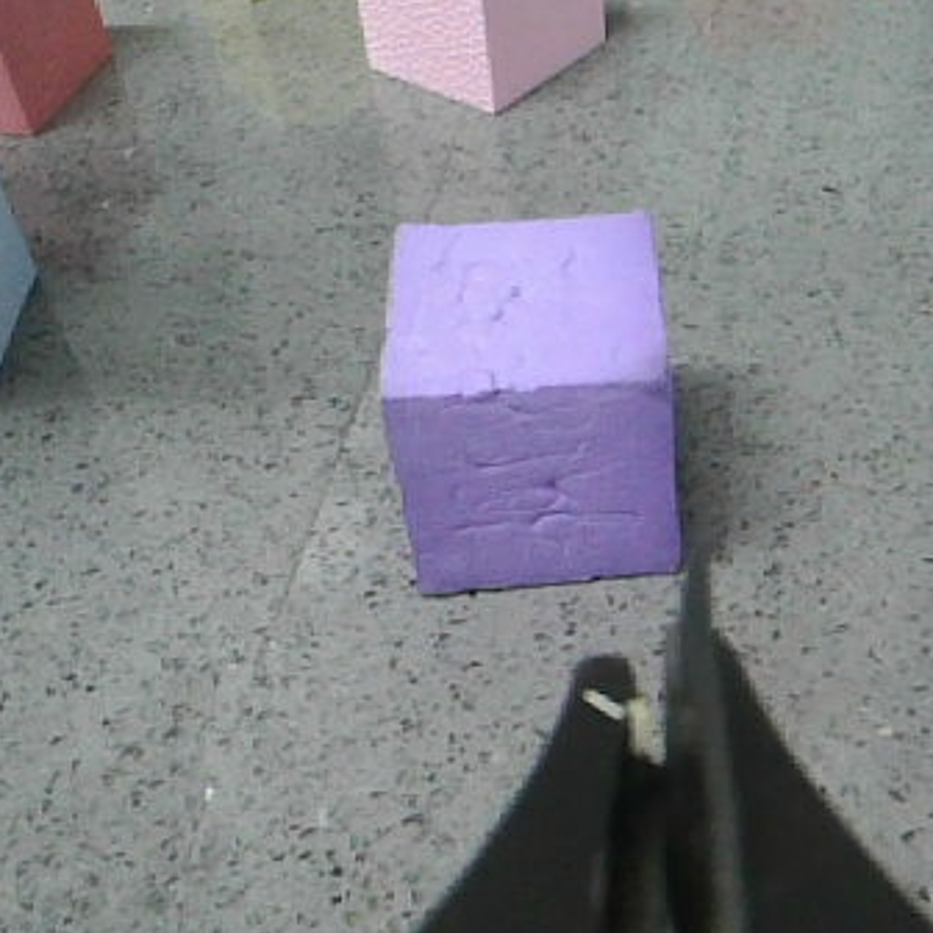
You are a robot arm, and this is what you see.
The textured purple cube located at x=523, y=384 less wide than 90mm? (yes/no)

Yes.

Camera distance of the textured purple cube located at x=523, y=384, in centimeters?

Roughly 26.9cm from the viewpoint.

